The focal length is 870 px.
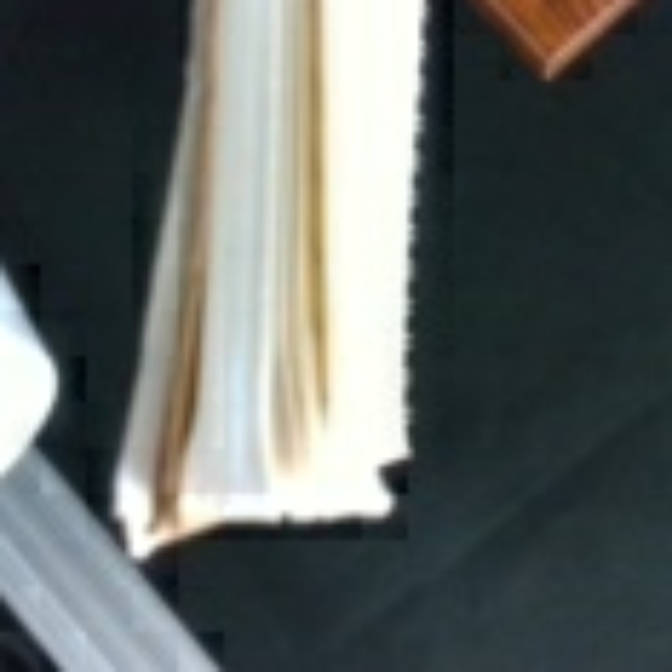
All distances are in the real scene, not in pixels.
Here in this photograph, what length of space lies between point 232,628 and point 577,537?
263mm

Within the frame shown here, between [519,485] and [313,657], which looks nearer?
[519,485]

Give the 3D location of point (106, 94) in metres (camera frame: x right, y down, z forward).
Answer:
(-0.139, -0.147, 0.545)

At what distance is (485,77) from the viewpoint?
0.491 m

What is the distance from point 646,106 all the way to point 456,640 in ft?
1.120

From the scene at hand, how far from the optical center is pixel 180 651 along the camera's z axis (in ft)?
1.582

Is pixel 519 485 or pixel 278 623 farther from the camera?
pixel 278 623

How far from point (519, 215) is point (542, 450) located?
5.47 inches

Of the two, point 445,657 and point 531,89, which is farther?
point 445,657

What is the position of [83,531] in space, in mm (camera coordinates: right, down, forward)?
(-137, 107, 480)

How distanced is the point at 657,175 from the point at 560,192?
0.051 m

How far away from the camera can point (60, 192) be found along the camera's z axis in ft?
1.866

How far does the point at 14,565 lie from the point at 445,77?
0.359 metres

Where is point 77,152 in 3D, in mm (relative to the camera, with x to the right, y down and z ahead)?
(-161, -115, 558)

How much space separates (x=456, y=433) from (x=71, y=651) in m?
0.248

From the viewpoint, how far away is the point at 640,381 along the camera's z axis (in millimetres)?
485

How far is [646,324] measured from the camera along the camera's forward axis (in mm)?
478

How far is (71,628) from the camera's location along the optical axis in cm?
47.4

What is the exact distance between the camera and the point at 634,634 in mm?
514

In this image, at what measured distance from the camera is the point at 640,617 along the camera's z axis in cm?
51.1

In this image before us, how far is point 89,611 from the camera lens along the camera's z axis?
18.69 inches
